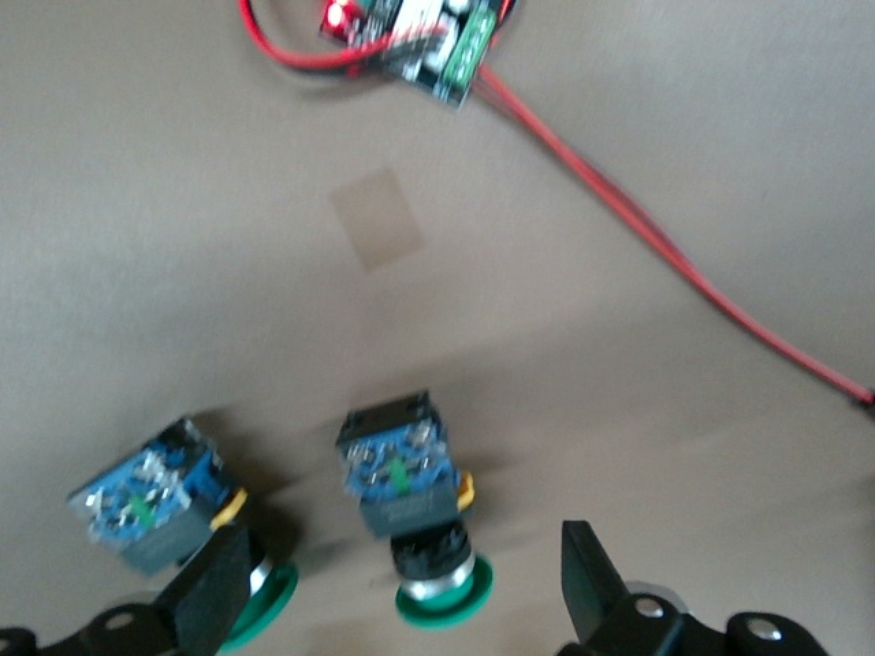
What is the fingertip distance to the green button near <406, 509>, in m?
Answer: Measured at the fingertips, my distance to the green button near <406, 509> is 0.019 m.
